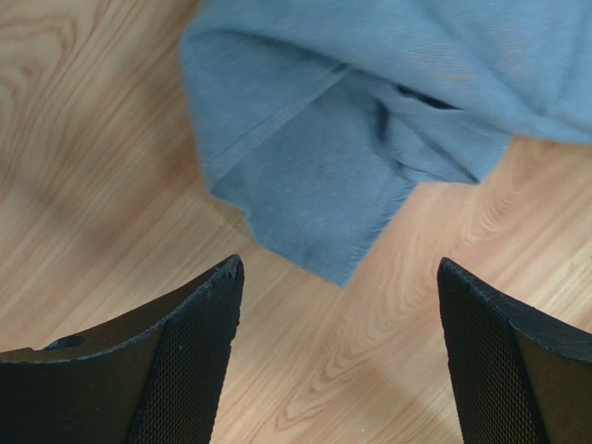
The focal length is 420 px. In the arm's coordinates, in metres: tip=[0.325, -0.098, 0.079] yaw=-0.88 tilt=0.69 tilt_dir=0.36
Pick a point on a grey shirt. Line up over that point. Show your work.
Grey shirt: pixel (504, 68)
Spot straight below the gripper: (307, 226)
Error right in the picture ≈ 0.087 m
Error up in the picture ≈ 0.077 m
Picture right, in the arm's axes = (cos(yaw), sin(yaw)) = (cos(-0.88), sin(-0.88)) = (0.637, -0.771)
Picture up, in the arm's axes = (-sin(yaw), cos(yaw)) = (0.771, 0.637)
Move = error right × picture right + error up × picture up = 0.087 × (0.637, -0.771) + 0.077 × (0.771, 0.637) = (0.115, -0.018) m
Goal = tip + move = (0.325, -0.098) + (0.115, -0.018) = (0.440, -0.116) m
Distance to move = √(0.115² + (-0.018)²) = 0.116 m
Lined up before the move (within 0.02 m)? 0.116 ≥ 0.02, so no
